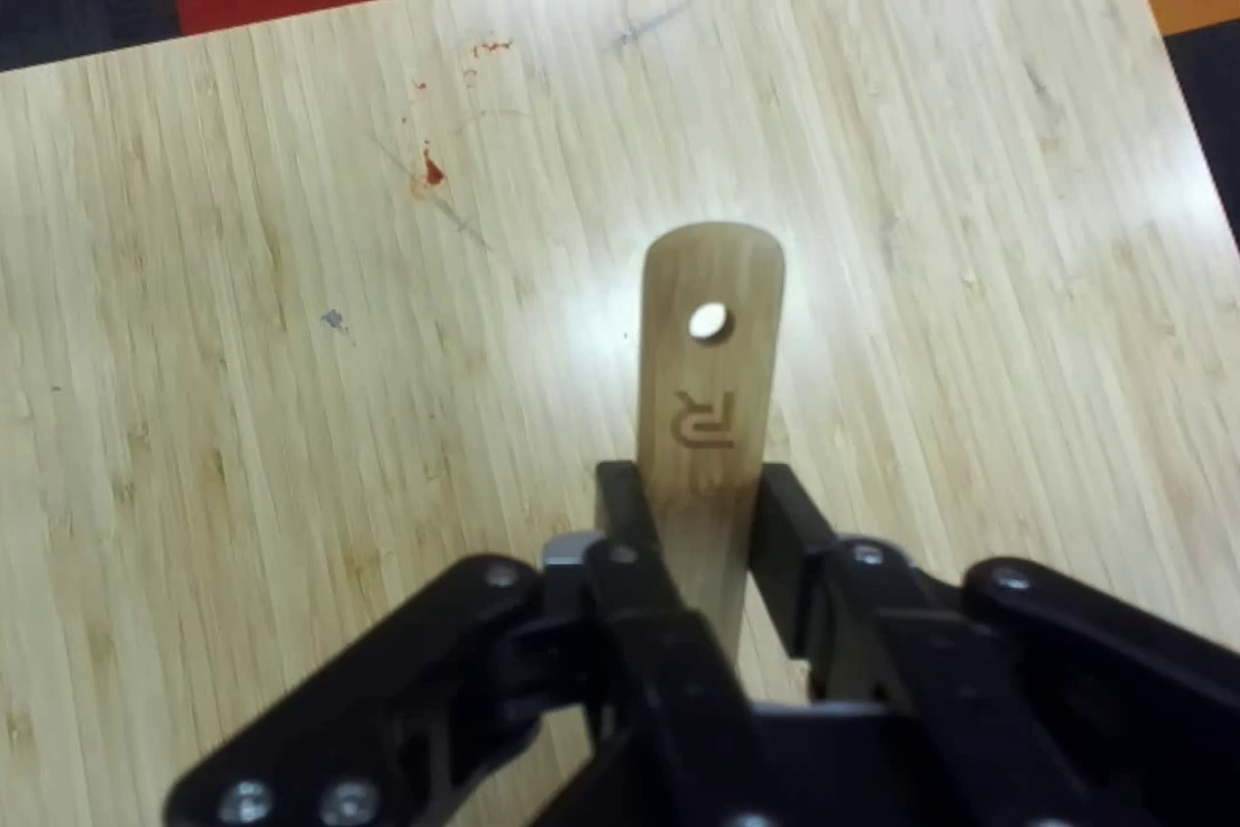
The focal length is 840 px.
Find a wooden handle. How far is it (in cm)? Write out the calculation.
Pixel: (715, 262)
Edge pixels: (637, 428), (763, 442)
Span in the image = sqrt((763 - 637)**2 + (442 - 428)**2) = 127 px
True span ~ 2.4 cm
Depth = focal length * true span / span in the image = 840 * 2.4 / 127 = 15.9 cm
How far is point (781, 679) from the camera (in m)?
0.301
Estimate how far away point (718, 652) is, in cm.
9.6
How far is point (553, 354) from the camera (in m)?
0.316
